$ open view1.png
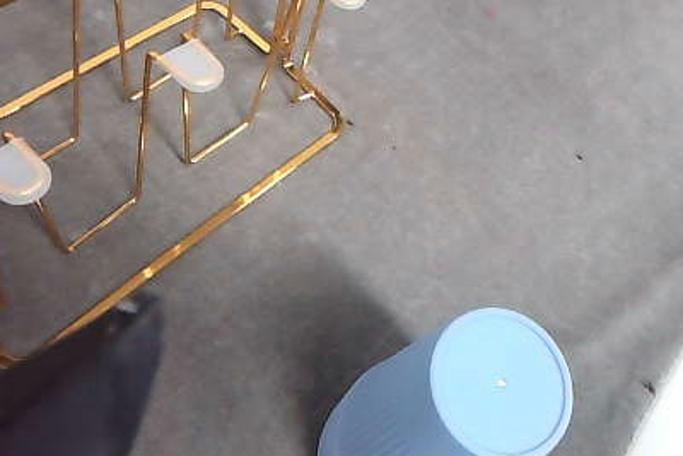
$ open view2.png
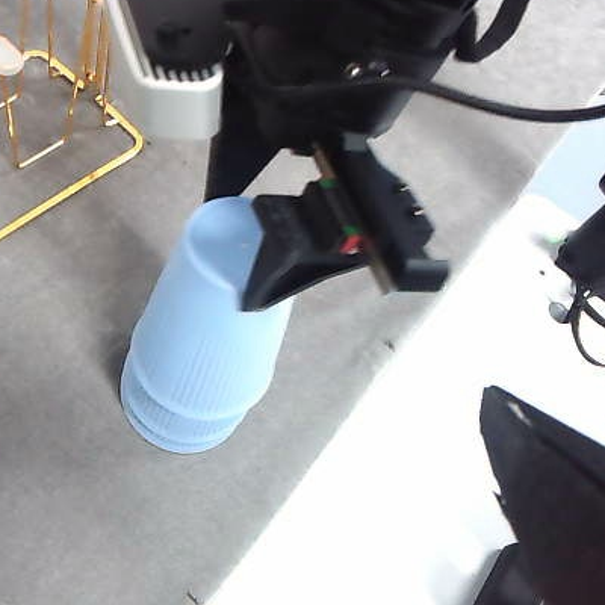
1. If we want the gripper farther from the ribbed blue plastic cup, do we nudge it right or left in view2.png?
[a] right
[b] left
[a]
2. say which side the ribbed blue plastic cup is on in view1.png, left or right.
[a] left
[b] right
[b]
